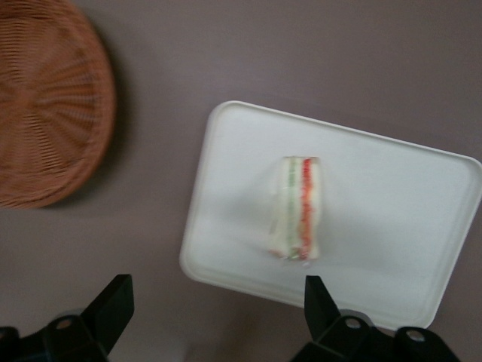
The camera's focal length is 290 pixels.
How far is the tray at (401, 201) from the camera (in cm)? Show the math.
Physical size ≈ 38.4 cm
Opposite edges: (195, 186), (459, 250)
Size in pixels = √((459 - 195)² + (250 - 186)²) = 272 px
Depth = focal length · physical size / size in pixels = 290 · 38.4 / 272 = 40.9 cm
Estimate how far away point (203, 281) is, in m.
0.444
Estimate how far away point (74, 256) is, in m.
0.455
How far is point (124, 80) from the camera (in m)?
0.407
